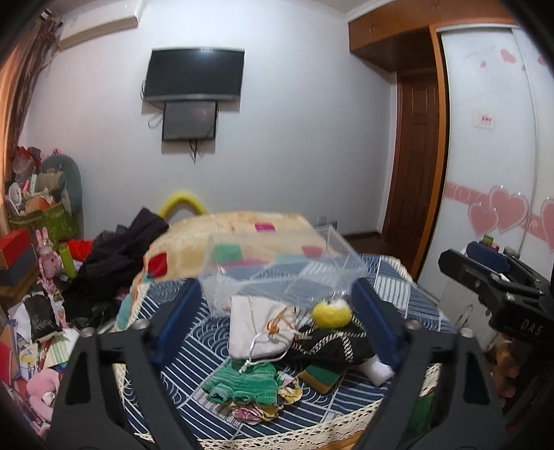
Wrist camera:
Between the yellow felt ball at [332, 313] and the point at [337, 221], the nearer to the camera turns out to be the yellow felt ball at [332, 313].
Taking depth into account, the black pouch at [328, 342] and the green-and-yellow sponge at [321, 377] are 0.045 m apart.
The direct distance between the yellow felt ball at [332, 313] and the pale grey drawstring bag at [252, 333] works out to 0.098 m.
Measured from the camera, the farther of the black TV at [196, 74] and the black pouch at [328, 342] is the black TV.
